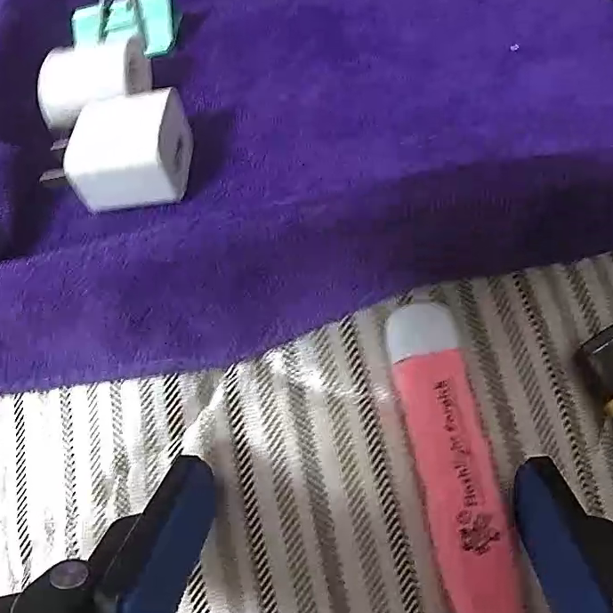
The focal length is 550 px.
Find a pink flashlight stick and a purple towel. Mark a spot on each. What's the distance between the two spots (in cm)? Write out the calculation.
Pink flashlight stick: at (472, 539), depth ≈ 10.9 cm
Purple towel: at (408, 85), depth ≈ 16.9 cm
Difference across the image ≈ 12.6 cm
Depth difference = 16.9 − 10.9 = 6.0 cm
Straight-line distance = √(difference across the image² + depth difference²) = √(12.6² + 6.0²) = 14.0 cm
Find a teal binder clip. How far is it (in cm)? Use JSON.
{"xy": [147, 13], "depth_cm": 17.2}
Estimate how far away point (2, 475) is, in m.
0.120
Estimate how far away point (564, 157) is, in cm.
11.2
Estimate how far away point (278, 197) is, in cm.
14.9
